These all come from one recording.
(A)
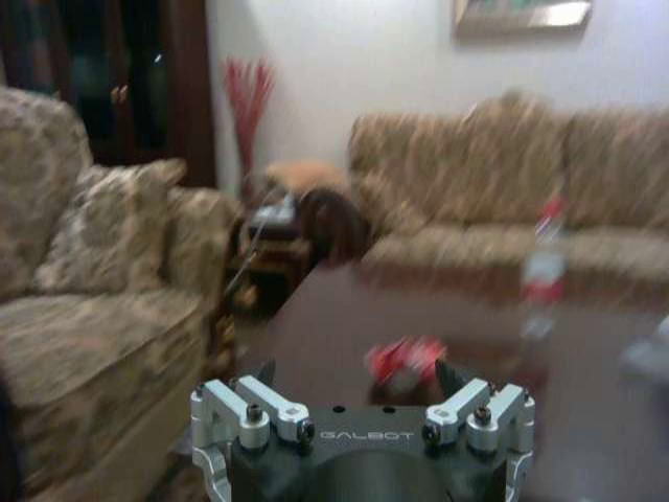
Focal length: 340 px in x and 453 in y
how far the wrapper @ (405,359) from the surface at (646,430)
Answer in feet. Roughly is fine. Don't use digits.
one foot
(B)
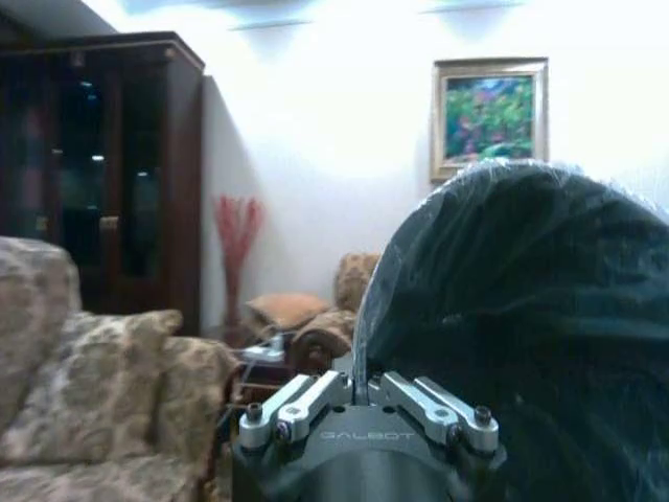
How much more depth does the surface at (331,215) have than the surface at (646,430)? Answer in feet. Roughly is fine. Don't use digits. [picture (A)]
four feet
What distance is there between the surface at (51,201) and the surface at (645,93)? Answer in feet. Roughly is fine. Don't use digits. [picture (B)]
fourteen feet
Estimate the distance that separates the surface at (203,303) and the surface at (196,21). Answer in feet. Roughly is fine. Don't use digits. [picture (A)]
seven feet
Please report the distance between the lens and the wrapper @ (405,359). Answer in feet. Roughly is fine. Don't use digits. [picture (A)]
two feet
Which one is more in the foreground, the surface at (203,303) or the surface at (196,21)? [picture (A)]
the surface at (203,303)
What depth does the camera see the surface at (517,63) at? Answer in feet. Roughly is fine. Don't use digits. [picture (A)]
seven feet
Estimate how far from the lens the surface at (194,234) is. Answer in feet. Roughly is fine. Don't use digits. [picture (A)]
four feet
